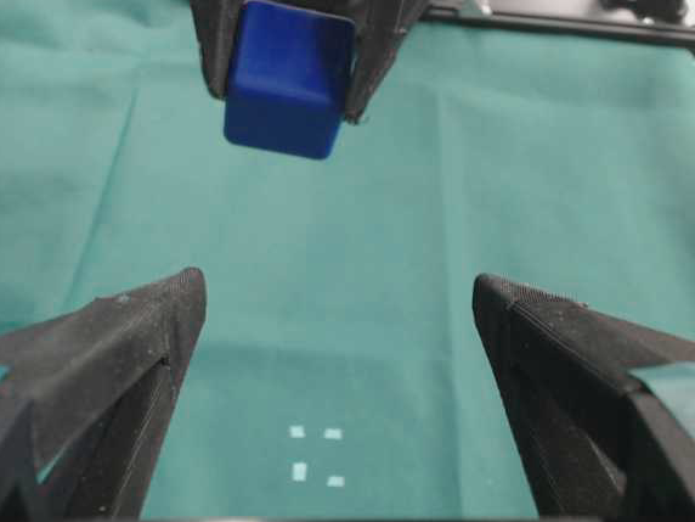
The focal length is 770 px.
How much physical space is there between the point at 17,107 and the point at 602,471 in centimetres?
54.4

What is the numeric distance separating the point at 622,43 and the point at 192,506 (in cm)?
53.9

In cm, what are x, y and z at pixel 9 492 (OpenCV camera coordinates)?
(-3.8, 2.6, 8.7)

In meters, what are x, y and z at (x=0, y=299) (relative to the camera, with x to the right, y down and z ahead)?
(-0.210, 0.024, 0.463)

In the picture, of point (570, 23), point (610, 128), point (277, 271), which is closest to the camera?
point (277, 271)

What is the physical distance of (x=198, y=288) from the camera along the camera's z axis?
0.158m

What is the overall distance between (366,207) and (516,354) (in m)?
0.403

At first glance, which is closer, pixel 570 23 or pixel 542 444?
pixel 542 444

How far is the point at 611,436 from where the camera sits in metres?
0.104

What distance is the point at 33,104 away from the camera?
1.868 ft

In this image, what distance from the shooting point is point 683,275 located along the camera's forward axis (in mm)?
532

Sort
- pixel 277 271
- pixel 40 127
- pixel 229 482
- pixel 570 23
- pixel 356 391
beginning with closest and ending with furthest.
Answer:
pixel 229 482
pixel 356 391
pixel 277 271
pixel 40 127
pixel 570 23

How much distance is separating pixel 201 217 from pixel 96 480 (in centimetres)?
40.4

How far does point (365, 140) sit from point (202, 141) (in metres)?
0.120

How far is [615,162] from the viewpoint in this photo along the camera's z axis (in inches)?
23.41

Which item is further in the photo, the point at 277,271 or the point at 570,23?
the point at 570,23

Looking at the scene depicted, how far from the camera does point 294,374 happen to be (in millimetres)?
454

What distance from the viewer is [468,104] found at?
2.025 ft

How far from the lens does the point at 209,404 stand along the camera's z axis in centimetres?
43.6

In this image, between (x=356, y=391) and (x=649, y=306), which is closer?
(x=356, y=391)

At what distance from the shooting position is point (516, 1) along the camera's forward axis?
71.5 centimetres

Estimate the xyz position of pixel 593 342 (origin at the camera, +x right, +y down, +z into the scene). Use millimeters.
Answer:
(36, 12, 115)

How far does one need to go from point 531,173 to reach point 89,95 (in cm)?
33.7
